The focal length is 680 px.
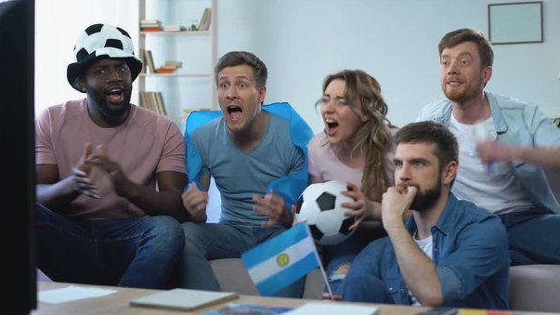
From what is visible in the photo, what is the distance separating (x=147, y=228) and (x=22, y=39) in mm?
1570

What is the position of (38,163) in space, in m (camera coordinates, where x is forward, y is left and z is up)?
(2.51, 0.89, -0.02)

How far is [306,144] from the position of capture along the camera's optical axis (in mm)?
2702

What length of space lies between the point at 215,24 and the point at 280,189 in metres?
3.47

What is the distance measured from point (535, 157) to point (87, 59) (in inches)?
64.9

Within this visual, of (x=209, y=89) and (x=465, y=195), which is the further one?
(x=209, y=89)

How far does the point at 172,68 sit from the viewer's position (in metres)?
5.73

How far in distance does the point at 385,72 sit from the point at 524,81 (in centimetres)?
109

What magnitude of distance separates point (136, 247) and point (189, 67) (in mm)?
3771

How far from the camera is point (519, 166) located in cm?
239

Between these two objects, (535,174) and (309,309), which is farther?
(535,174)

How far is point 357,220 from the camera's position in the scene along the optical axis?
7.33 ft

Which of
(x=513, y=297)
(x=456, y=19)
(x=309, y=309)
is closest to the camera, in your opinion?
(x=309, y=309)

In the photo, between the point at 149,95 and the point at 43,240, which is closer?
the point at 43,240

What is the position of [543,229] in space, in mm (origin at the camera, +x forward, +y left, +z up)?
(2284, -892, -242)

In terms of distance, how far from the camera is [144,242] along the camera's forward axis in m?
2.25

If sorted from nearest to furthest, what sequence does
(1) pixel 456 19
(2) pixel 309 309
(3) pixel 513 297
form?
(2) pixel 309 309 → (3) pixel 513 297 → (1) pixel 456 19

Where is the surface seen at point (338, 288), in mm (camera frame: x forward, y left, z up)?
(2120, -183, -410)

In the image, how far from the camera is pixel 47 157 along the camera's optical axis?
8.25 feet

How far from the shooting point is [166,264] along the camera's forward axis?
2.19 metres

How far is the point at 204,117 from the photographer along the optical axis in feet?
9.59

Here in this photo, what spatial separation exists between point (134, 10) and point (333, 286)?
13.8 ft

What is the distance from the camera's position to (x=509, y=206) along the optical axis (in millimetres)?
2420
